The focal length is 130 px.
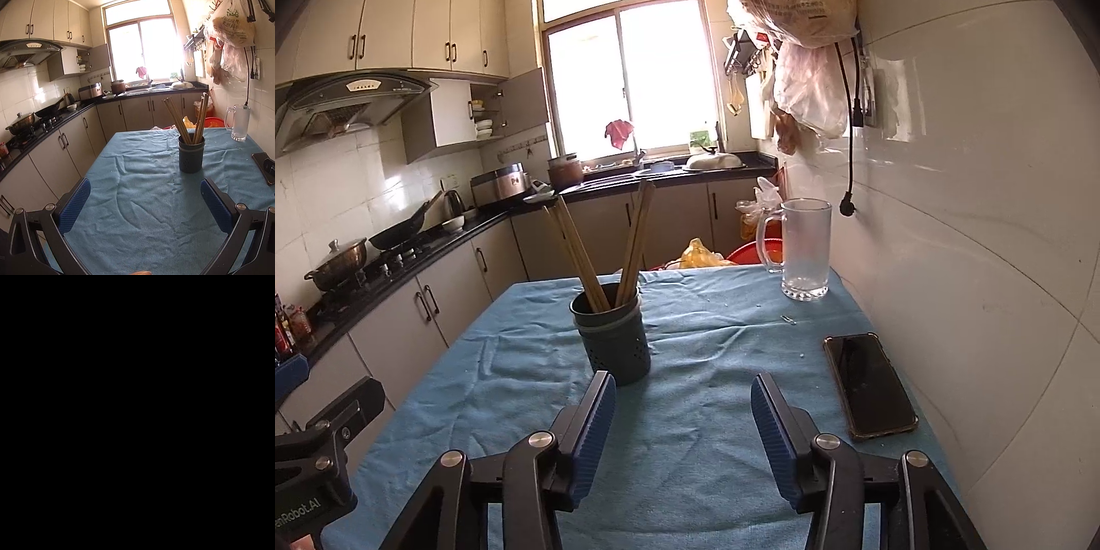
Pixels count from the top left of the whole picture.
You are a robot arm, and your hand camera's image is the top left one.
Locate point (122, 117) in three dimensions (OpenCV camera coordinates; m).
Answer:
(-0.202, -0.261, 1.684)

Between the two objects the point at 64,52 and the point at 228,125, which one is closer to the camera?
the point at 228,125

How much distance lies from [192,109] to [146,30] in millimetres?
1518

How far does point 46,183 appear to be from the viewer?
80.1cm

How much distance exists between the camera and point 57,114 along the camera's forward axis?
1.264m

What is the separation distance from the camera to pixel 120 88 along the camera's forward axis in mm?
1861

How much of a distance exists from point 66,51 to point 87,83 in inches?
32.53

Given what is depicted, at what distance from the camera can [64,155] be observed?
1.059 meters

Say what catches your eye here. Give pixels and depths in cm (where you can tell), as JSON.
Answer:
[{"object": "dark phone", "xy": [262, 162]}, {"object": "table", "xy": [142, 203], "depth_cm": 30.3}, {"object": "dark holder", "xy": [191, 155], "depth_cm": 33.6}, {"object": "glass mug", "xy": [238, 122]}]

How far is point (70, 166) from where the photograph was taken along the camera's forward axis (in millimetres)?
1126

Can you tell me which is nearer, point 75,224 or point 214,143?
point 75,224

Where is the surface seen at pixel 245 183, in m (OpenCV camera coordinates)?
(0.315, 0.133, 0.266)

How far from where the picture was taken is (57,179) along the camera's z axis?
0.928 meters

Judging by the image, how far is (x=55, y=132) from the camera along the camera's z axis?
3.143ft

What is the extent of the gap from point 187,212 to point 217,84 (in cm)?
112.1

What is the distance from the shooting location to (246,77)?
0.484 m

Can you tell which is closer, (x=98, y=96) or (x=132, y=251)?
(x=132, y=251)

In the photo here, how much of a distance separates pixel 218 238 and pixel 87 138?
1.511 metres
